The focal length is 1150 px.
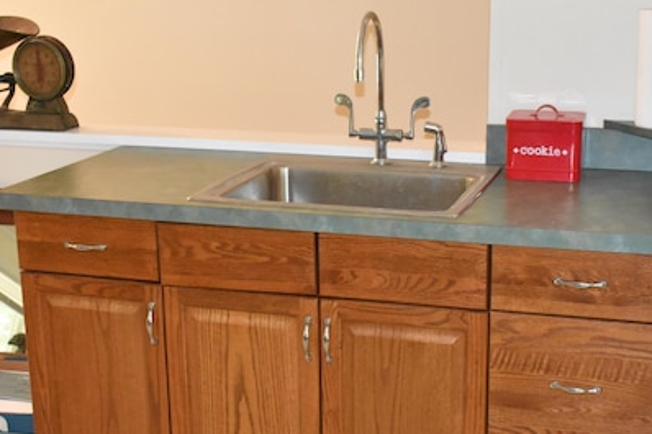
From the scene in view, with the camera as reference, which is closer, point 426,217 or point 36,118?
point 426,217

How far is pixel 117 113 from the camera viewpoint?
4.84 metres

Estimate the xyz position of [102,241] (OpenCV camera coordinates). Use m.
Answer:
(-0.50, 0.06, 2.59)

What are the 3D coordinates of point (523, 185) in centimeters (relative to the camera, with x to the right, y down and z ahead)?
(45, -7, 262)

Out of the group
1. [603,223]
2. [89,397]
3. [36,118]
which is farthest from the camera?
[36,118]

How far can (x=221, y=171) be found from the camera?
2854mm

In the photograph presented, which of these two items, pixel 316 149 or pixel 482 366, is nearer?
pixel 482 366

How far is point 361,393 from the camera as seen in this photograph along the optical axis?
247cm

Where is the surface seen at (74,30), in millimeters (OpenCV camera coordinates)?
(-1039, -772, 4811)

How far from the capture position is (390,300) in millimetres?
2400

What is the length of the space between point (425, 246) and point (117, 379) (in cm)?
82

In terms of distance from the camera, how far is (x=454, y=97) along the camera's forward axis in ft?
14.2

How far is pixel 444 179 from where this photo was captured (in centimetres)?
274

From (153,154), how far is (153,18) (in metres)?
1.74

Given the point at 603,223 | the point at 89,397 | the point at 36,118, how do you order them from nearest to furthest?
the point at 603,223, the point at 89,397, the point at 36,118

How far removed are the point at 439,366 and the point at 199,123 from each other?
253 centimetres

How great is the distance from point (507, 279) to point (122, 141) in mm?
1304

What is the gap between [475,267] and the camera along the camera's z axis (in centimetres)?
232

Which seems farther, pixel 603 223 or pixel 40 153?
pixel 40 153

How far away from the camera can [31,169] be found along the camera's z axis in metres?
3.26

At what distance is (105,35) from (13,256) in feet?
5.59

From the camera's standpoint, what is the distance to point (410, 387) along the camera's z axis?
2.43 metres

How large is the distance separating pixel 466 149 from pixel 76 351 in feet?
3.52
